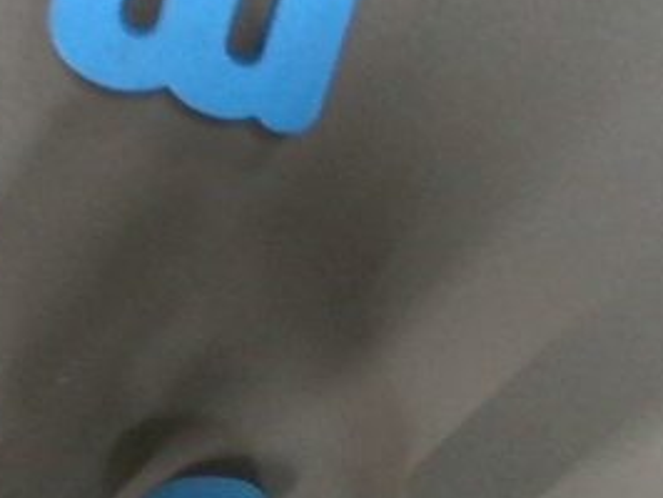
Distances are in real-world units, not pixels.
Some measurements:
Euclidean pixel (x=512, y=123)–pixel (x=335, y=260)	3.2 cm
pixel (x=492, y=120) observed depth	13.7 cm
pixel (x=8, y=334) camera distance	13.8 cm
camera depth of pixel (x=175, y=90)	12.1 cm
